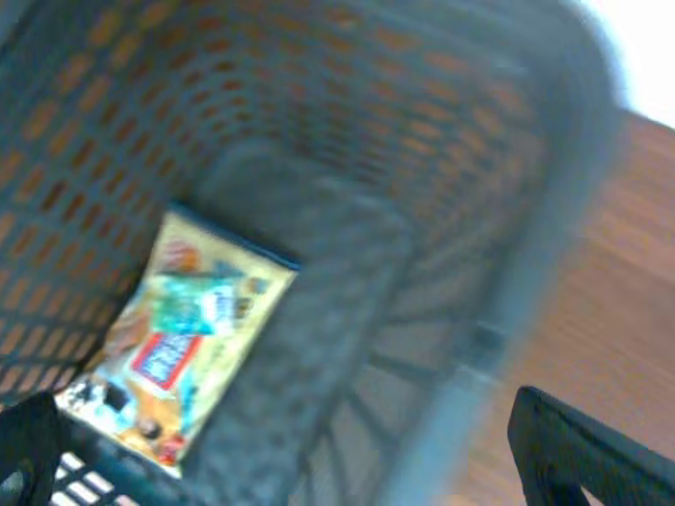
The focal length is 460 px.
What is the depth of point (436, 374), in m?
0.19
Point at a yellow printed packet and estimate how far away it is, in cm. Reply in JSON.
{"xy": [145, 395], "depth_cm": 39.8}
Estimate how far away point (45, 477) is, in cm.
8.9
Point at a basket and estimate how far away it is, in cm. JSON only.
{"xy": [383, 132], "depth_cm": 34.6}
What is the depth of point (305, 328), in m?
0.43
